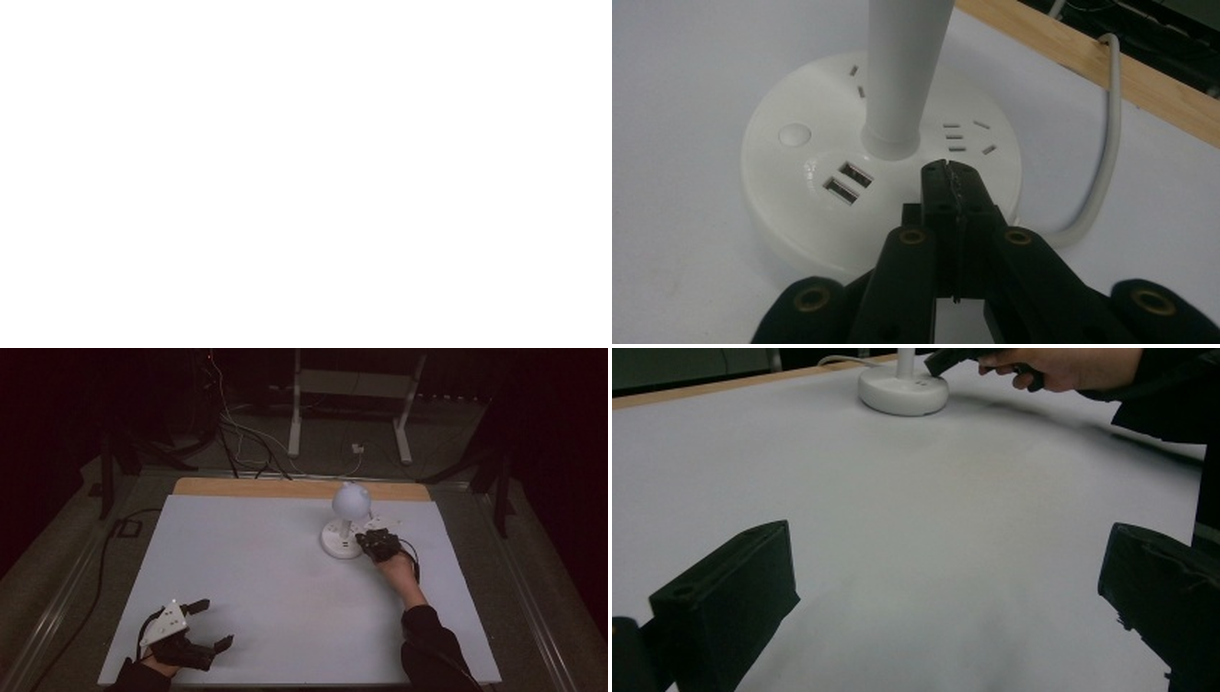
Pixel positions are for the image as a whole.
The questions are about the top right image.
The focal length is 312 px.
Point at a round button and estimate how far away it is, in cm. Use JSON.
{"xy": [793, 132], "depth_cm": 12.3}
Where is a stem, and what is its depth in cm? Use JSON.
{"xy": [905, 74], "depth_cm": 8.2}
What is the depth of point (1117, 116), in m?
0.197
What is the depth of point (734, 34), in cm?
18.9
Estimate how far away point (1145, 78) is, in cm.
26.4
